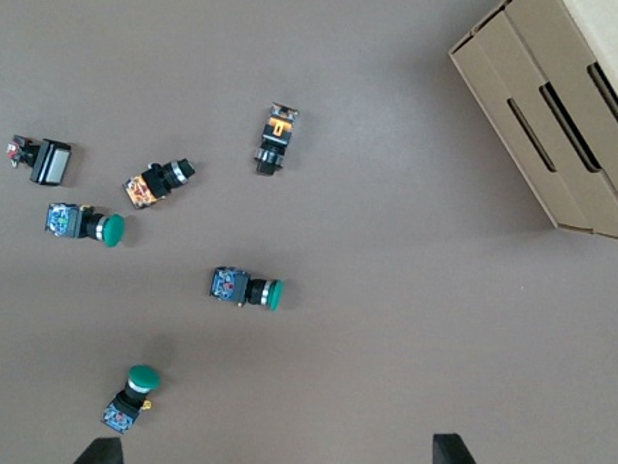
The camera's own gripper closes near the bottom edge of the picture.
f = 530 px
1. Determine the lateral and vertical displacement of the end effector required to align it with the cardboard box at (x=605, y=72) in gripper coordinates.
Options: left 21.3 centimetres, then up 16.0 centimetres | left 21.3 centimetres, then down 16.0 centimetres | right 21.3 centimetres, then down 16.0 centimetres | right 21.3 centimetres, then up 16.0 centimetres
right 21.3 centimetres, then up 16.0 centimetres
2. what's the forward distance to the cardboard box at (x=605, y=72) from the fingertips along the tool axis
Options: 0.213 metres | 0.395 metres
0.213 metres
